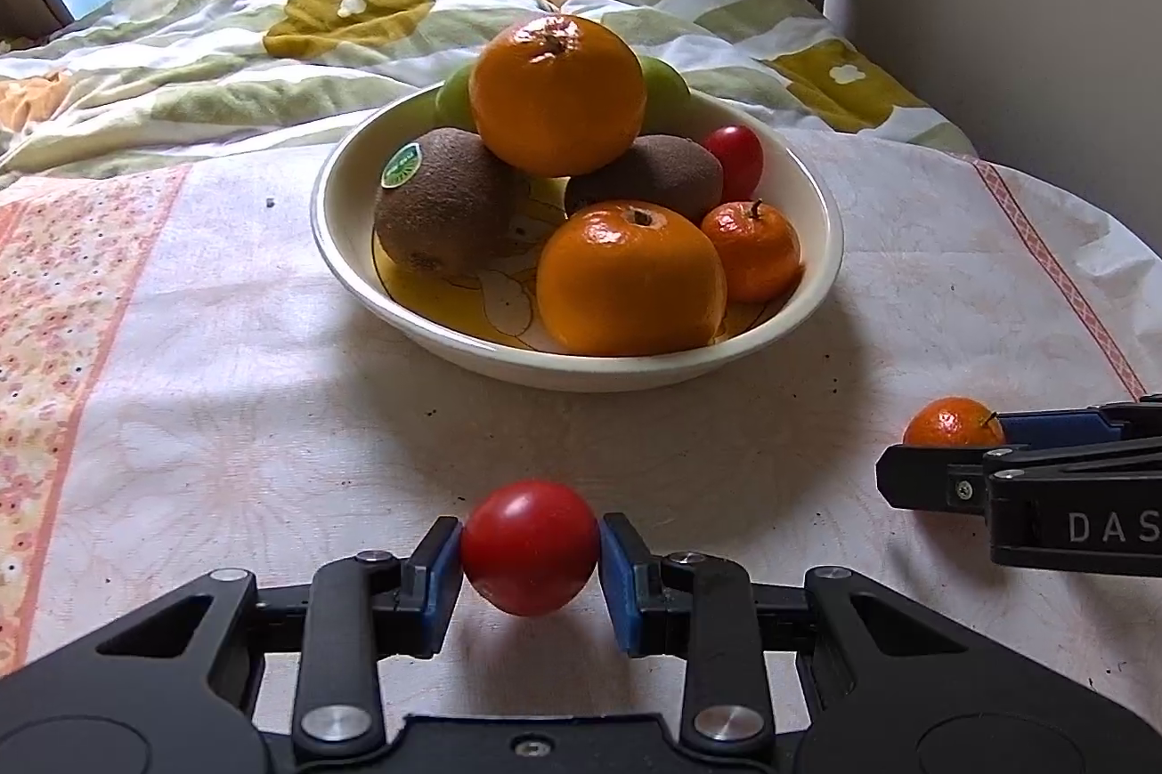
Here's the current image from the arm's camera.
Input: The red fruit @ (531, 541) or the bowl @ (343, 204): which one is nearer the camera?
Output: The red fruit.
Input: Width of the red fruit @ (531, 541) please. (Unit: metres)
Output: Around 0.030 metres, I'd say.
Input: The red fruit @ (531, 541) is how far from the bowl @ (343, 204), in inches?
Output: 6.4 inches
